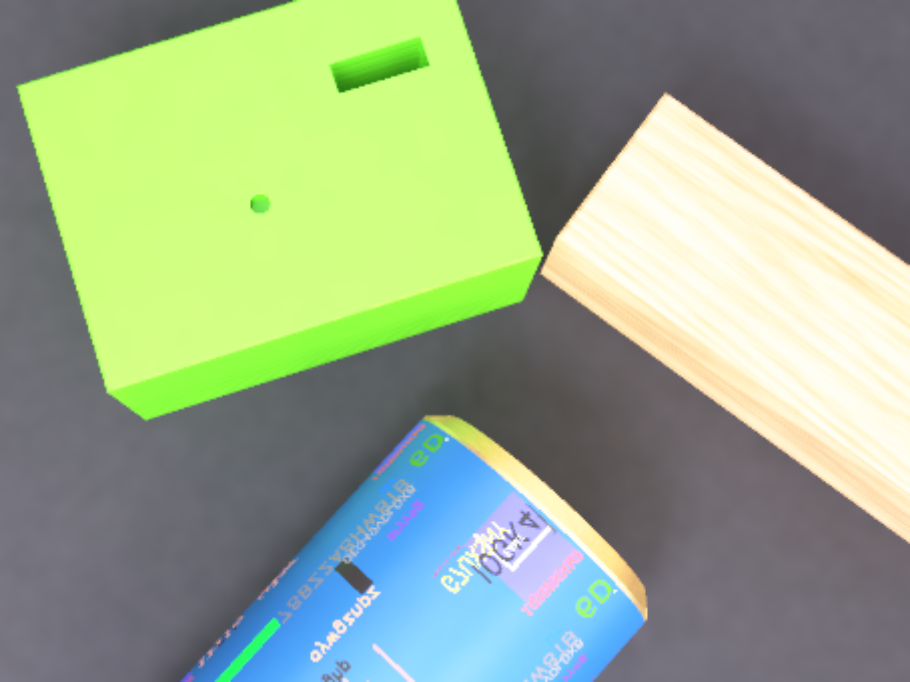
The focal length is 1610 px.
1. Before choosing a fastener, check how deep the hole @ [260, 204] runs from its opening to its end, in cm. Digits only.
0.4
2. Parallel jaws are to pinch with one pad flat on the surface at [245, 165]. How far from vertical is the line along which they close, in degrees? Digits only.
0
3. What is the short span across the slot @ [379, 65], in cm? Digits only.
0.7
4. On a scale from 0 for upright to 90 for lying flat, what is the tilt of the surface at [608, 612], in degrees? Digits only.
44
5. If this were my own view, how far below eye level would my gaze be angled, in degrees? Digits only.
81
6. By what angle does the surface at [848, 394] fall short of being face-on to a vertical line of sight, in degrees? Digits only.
0
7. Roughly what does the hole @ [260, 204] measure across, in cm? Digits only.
0.4
